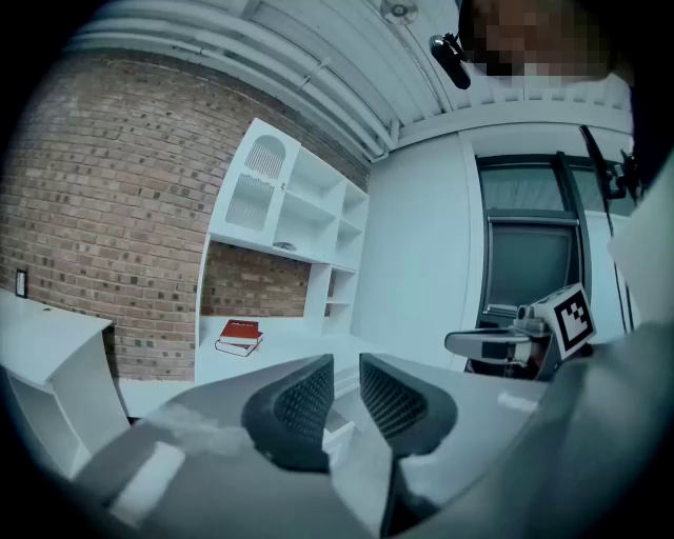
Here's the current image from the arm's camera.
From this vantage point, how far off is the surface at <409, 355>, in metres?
1.12m.
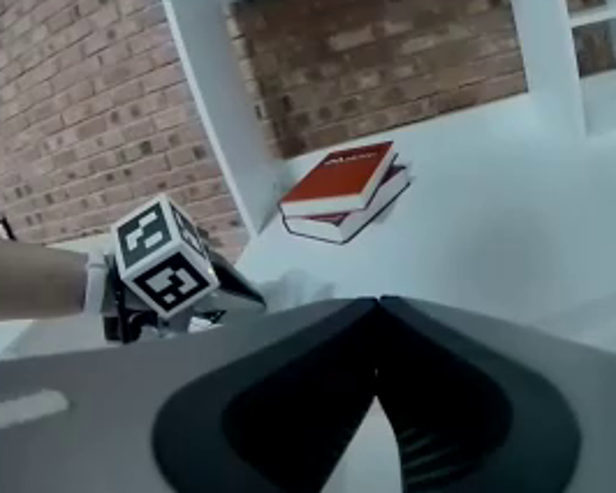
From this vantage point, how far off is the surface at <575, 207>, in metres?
0.43m.
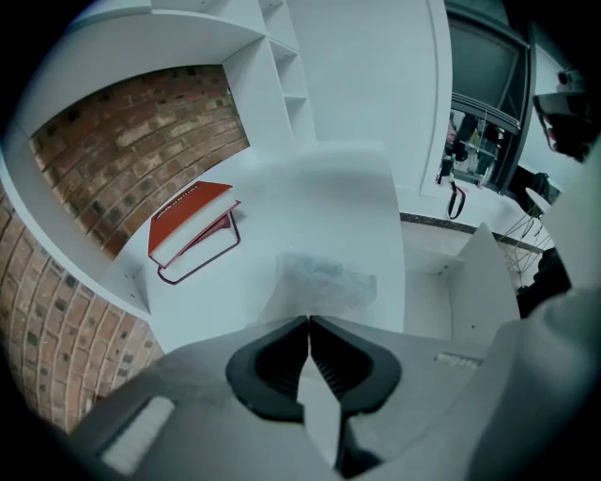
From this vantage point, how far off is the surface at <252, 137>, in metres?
0.55m.
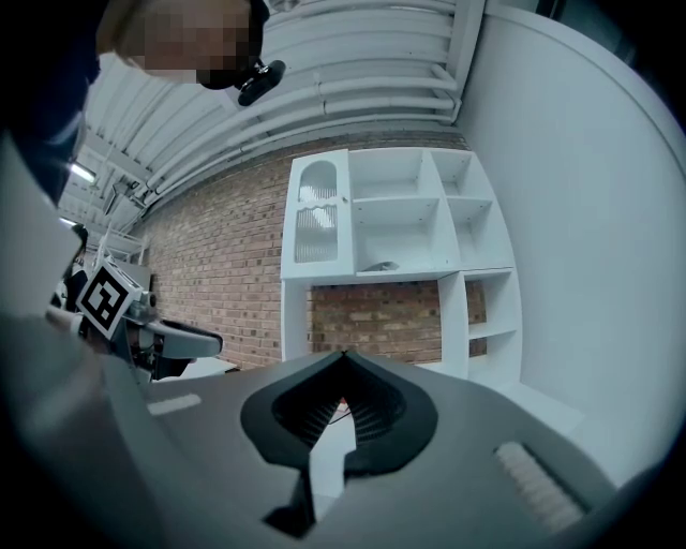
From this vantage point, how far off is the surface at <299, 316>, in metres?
0.74m.
